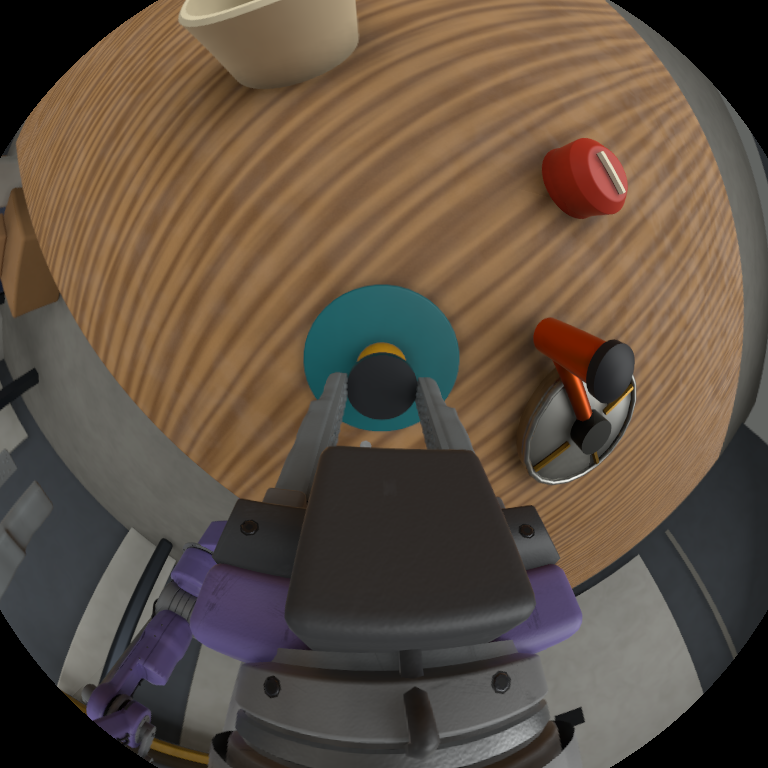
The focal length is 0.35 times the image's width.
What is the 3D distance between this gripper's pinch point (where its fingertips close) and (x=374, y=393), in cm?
0.7

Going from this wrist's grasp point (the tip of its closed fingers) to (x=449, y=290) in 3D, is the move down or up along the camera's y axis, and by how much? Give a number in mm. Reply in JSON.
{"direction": "up", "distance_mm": 76}

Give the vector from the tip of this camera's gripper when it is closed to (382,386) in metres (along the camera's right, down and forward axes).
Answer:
(0.000, 0.000, -0.005)

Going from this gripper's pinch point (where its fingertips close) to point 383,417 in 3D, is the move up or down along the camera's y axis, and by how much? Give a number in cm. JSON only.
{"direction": "down", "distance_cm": 2.0}

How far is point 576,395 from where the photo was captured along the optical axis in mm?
203

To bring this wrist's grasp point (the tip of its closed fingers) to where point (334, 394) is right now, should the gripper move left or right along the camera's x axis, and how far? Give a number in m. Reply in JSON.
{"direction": "left", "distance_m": 0.024}

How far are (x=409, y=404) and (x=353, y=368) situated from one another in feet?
0.14

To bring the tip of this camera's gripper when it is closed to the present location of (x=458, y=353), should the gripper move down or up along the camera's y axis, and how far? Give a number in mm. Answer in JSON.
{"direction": "up", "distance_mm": 27}

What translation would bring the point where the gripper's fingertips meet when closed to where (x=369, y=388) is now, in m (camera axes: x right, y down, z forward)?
(-0.008, 0.001, -0.005)

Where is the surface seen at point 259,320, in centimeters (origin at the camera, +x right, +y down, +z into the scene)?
(-10.4, -5.3, 20.5)

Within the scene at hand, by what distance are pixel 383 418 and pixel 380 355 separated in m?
0.04

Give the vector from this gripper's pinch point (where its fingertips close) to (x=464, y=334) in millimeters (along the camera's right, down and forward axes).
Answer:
(68, -43, 45)

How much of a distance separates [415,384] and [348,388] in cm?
4.1

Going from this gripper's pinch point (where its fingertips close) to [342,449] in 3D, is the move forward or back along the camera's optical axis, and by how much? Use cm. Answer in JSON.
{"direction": "back", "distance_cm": 12.0}

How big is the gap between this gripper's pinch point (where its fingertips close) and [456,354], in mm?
79

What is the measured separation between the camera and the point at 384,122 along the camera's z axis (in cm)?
13.7

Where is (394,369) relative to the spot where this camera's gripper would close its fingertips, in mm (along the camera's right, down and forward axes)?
(8, -11, -10)

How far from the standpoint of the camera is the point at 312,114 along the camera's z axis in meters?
0.13

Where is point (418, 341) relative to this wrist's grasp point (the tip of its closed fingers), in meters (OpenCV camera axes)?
(0.028, -0.035, 0.039)

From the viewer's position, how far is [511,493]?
0.30m
